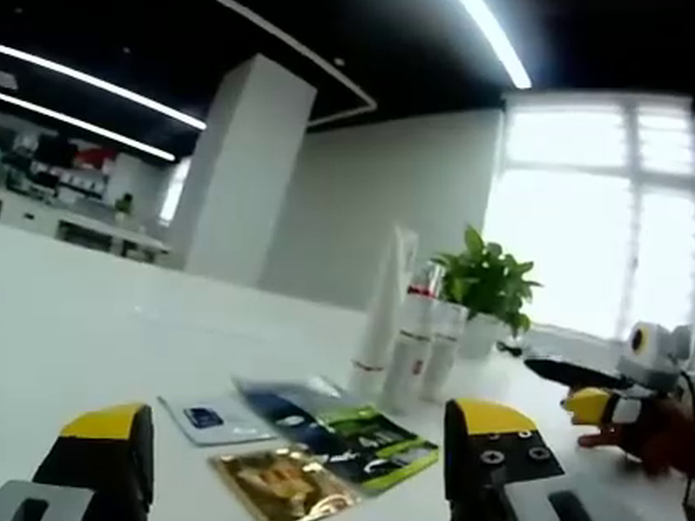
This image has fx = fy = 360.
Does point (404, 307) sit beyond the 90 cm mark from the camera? No
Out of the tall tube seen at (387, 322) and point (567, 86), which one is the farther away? Point (567, 86)
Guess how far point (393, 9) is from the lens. 210 cm
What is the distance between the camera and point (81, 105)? 398 cm
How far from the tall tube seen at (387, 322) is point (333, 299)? 304 cm
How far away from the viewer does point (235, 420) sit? 22 cm
